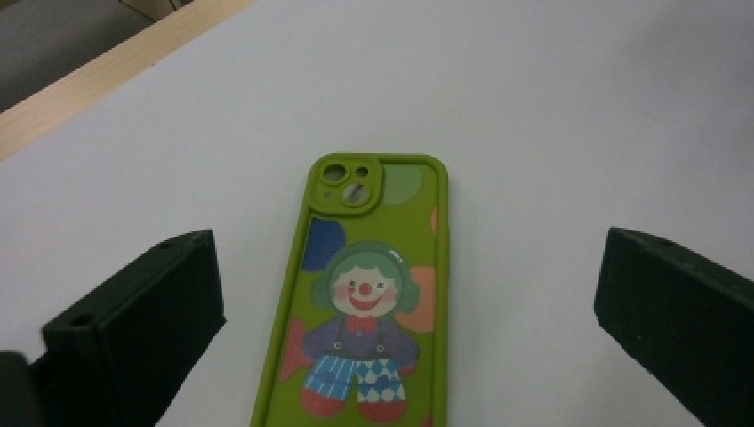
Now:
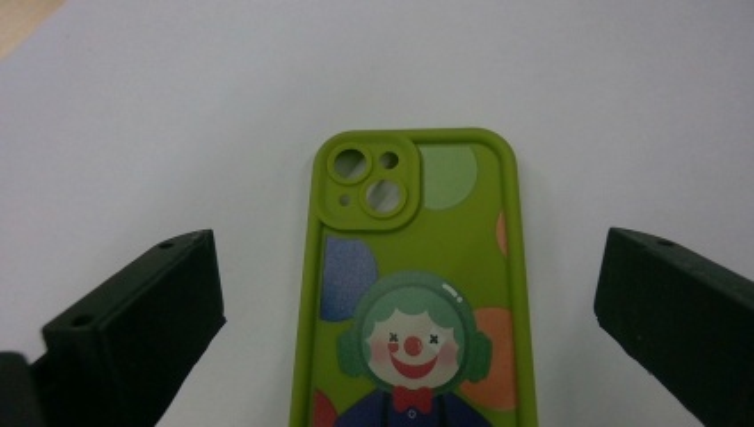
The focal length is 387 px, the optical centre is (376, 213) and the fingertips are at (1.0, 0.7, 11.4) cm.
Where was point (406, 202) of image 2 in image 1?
[370, 197]
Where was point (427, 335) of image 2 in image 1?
[376, 282]
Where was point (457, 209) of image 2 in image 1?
[405, 204]
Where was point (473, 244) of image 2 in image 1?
[414, 226]
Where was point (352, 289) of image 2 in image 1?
[327, 251]
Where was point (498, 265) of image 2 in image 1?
[430, 240]
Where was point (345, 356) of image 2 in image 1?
[317, 295]
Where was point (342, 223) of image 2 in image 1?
[324, 208]
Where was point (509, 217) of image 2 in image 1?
[440, 211]
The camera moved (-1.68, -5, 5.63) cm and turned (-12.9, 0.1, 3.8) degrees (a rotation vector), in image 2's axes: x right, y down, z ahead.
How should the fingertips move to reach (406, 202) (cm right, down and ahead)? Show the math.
Match in image 1: (370, 197)
Lens distortion: small
With the camera's turn undone = (370, 197) rotated by (12.9, -0.1, -3.8) degrees = (365, 108)
Parallax in y = 108 - 202 = -94 px
Pixels from centre = 108 - 213 = -105 px
Depth = (focal length * move down - pixels from centre * move ahead) / parallax = (387 * (-5) - (-105) * 5.63) / (-94) = (-1935 - (-591.15)) / (-94) = -1343.85 / (-94) = 14.3 cm
Right of the camera = (x - centre x) * depth / focal length = (406 - 376) * 14.3 / 387 = 1.1 cm
Down from the camera = (y - centre y) * depth / focal length = (202 - 213) * 14.3 / 387 = -0.4 cm
Offset = (right, down, depth) - fingertips = (1.1, -0.4, 14.3) - (1.0, 0.7, 11.4) = (0.1, -1.1, 2.9) cm
If I closed now, would that point be between the fingertips? no
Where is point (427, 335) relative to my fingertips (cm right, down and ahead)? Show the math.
Match in image 1: (376, 282)
Lens distortion: small
With the camera's turn undone = (376, 282) rotated by (12.9, -0.1, -3.8) degrees = (377, 194)
Parallax in y = 194 - 335 = -141 px
Pixels from centre = 194 - 213 = -19 px
Depth = (focal length * move down - pixels from centre * move ahead) / parallax = (387 * (-5) - (-19) * 5.63) / (-141) = (-1935 - (-106.97)) / (-141) = -1828.03 / (-141) = 13.0 cm
Right of the camera = (x - centre x) * depth / focal length = (427 - 376) * 13.0 / 387 = 1.7 cm
Down from the camera = (y - centre y) * depth / focal length = (335 - 213) * 13.0 / 387 = 4.1 cm
Offset = (right, down, depth) - fingertips = (1.7, 4.1, 13.0) - (1.0, 0.7, 11.4) = (0.7, 3.4, 1.6) cm
If I closed now, would that point be between the fingertips? no
